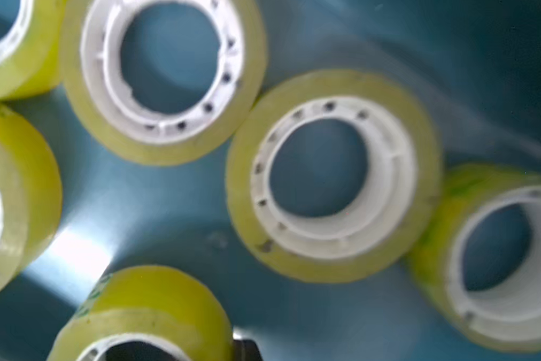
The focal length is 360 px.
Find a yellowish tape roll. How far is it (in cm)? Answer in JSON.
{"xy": [337, 247], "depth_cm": 8.6}
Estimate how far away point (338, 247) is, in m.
0.086
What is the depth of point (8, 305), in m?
0.110
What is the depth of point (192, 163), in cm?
10.0
